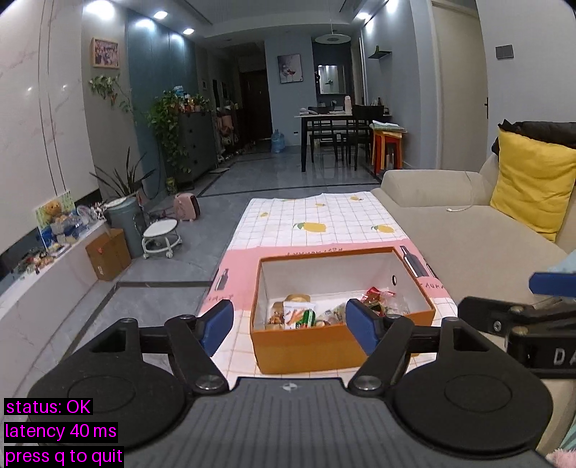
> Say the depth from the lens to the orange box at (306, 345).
39 centimeters
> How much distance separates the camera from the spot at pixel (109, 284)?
142 centimeters
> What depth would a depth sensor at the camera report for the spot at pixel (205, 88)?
416 centimeters
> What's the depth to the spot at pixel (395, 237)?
83 centimeters
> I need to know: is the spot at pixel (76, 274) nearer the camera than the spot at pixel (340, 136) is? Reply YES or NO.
YES
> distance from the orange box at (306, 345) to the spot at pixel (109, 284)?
156 centimeters
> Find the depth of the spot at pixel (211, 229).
202 centimeters
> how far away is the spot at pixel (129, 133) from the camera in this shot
217 centimeters
